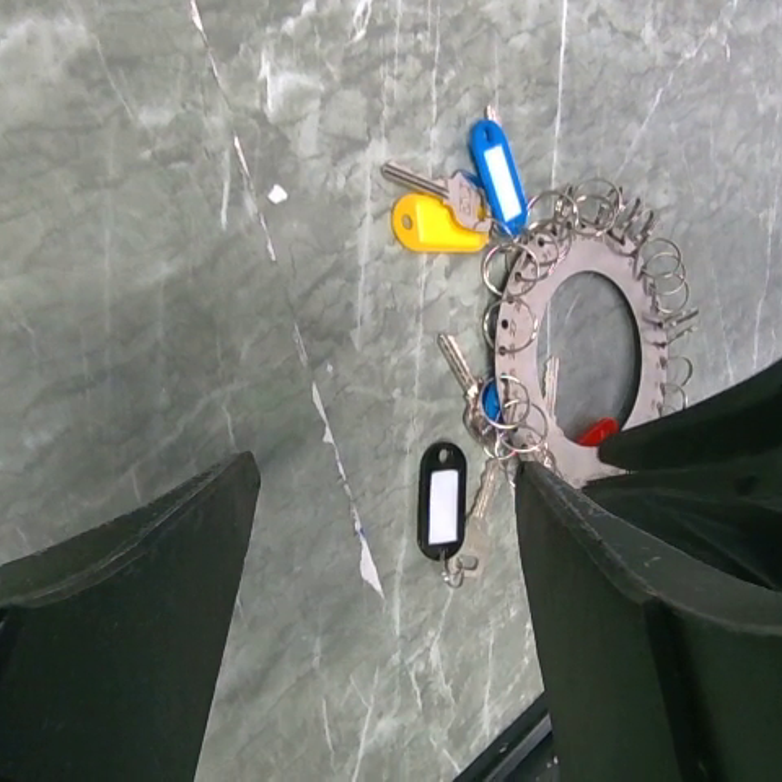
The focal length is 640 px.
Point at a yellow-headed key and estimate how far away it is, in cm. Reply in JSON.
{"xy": [427, 227], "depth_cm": 24.3}
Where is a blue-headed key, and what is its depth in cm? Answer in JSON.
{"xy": [487, 142], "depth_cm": 25.8}
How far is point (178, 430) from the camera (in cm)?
19.7
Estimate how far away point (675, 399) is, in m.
0.372
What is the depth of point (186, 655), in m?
0.106
